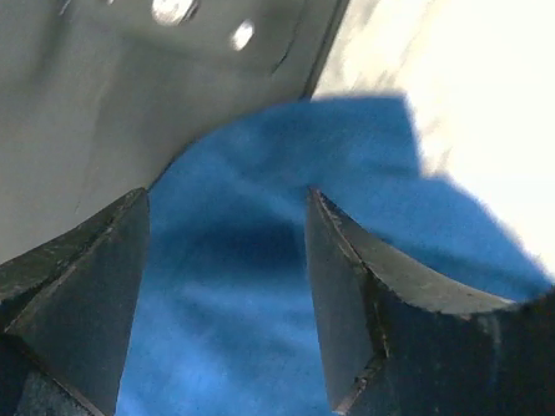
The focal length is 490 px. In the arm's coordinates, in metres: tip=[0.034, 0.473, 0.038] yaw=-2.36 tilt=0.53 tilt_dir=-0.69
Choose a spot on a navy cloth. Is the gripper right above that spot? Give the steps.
Navy cloth: at (225, 358)
Going straight down, the gripper lands at: (230, 172)
Gap right in the picture: about -0.003 m
Gap up in the picture: about -0.081 m
Picture right, in the arm's axes = (cos(yaw), sin(yaw)) = (cos(-2.36), sin(-2.36)) = (-0.710, -0.704)
Picture up, in the arm's axes = (-sin(yaw), cos(yaw)) = (0.704, -0.710)
Move = gap right * picture right + gap up * picture up = -0.003 * (-0.710, -0.704) + (-0.081) * (0.704, -0.710) = (-0.055, 0.060) m
Target = tip + move = (0.034, 0.473) + (-0.055, 0.060) = (-0.021, 0.533) m
Distance to move = sqrt((-0.055)^2 + 0.060^2) = 0.081 m
Lined up (within 0.02 m)? 0.081 >= 0.02, so no
